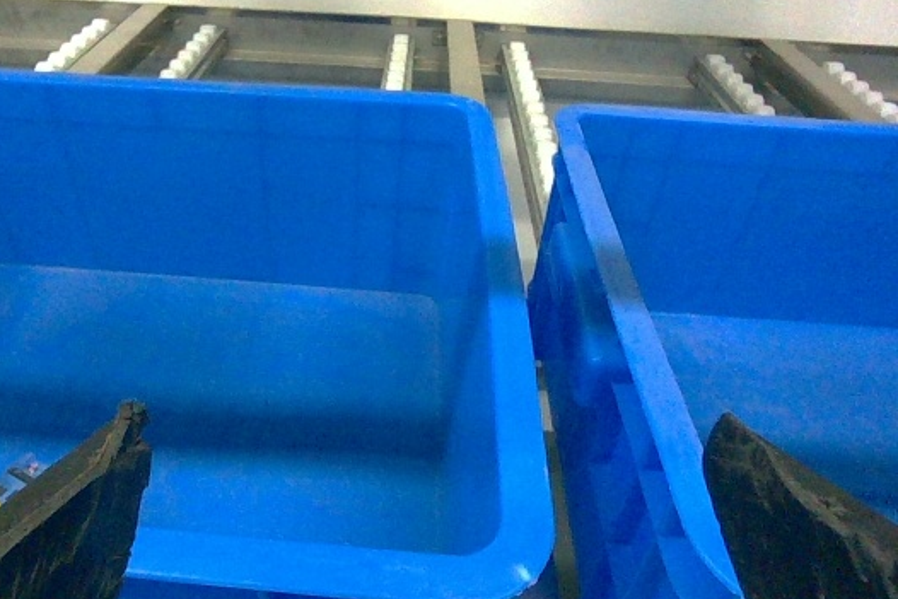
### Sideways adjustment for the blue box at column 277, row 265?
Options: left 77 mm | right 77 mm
left 77 mm

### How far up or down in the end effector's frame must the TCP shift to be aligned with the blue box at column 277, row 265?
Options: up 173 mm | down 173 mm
down 173 mm

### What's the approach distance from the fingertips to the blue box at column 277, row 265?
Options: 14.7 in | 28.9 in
14.7 in

